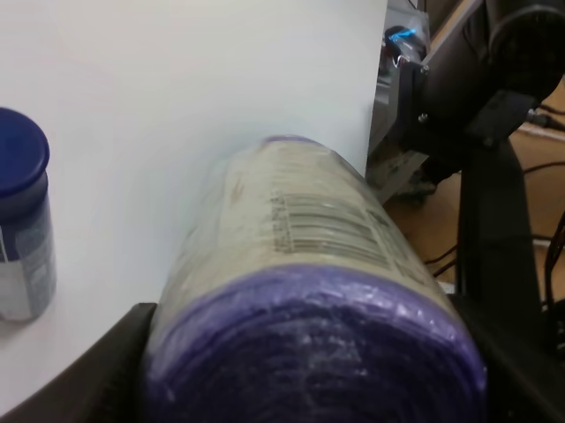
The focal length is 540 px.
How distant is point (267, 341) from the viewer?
0.244 ft

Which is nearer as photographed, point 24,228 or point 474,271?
point 24,228

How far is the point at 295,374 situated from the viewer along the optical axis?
0.247 feet

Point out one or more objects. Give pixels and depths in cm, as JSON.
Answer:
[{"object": "bottle", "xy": [22, 229], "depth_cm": 24.8}]

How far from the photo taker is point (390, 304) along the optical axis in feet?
0.25

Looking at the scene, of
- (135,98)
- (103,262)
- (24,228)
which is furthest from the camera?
(135,98)

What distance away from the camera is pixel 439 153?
48.6cm

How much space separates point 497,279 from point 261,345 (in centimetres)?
41.0

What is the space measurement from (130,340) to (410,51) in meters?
0.83

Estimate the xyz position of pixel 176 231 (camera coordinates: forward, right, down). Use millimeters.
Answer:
(432, -87, 15)

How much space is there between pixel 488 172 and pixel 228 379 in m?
0.45

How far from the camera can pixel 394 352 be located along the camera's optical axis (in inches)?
3.00

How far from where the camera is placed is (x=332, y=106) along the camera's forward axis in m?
0.54

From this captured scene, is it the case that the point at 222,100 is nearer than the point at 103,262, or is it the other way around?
the point at 103,262

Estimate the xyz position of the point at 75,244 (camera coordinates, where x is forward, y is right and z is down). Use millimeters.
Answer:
(401, -155, 24)

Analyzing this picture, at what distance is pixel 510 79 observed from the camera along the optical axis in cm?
40.1

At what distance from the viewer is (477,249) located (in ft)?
1.50

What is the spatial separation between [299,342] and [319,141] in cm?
45.2
